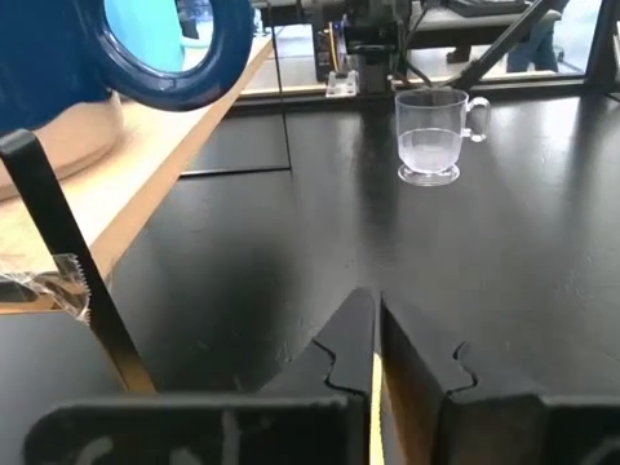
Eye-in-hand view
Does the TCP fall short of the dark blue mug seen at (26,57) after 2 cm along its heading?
yes
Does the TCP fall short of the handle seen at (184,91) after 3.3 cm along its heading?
yes
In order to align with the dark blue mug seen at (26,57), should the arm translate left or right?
Looks like left.
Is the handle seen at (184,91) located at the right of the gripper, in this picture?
no
